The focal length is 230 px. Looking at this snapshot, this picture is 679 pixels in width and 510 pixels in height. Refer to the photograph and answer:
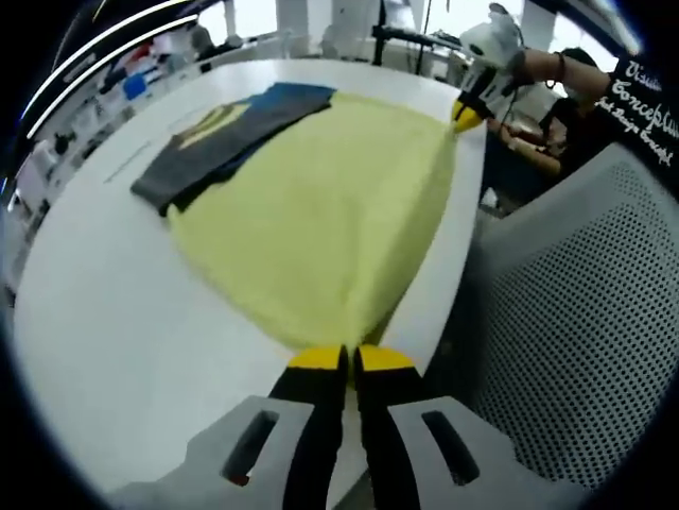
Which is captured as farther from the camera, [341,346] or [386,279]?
[386,279]

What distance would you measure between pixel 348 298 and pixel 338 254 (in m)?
0.033

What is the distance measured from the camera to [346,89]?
361mm

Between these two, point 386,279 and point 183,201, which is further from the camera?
point 183,201

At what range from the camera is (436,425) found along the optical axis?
0.051 metres

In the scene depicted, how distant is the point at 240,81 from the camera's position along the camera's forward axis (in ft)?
1.491

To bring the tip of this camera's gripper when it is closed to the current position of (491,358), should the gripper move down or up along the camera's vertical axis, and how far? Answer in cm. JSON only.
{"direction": "down", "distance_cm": 2.3}

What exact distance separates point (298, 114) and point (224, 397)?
0.342 m

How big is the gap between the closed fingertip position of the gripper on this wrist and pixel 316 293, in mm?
33

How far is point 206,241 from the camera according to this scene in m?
0.157

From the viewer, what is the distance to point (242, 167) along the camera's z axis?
21.5 cm

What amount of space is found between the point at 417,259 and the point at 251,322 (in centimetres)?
12.4

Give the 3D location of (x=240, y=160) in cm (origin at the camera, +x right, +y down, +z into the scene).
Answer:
(-12.2, -10.1, 22.0)

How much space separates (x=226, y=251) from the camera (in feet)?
0.504

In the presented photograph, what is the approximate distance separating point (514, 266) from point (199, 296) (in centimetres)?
23.4

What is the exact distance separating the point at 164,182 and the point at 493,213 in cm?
131.3

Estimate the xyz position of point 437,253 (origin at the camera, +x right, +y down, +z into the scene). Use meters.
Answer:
(0.070, 0.002, 0.168)

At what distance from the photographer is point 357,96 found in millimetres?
324

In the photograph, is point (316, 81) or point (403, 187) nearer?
point (403, 187)

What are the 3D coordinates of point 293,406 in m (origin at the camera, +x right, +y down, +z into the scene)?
(-0.018, 0.051, 0.060)

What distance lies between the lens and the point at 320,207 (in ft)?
0.586

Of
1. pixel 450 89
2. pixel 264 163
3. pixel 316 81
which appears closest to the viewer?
pixel 264 163

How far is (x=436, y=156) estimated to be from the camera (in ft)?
0.753

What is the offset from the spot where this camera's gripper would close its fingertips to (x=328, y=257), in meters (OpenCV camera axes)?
(-0.011, -0.046, 0.029)

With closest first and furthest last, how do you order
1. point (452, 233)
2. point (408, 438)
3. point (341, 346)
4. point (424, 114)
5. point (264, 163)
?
point (408, 438) < point (341, 346) < point (452, 233) < point (264, 163) < point (424, 114)

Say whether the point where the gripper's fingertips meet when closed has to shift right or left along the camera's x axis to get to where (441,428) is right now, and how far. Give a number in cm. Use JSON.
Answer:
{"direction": "right", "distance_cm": 3.1}

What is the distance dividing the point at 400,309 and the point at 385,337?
0.84 inches
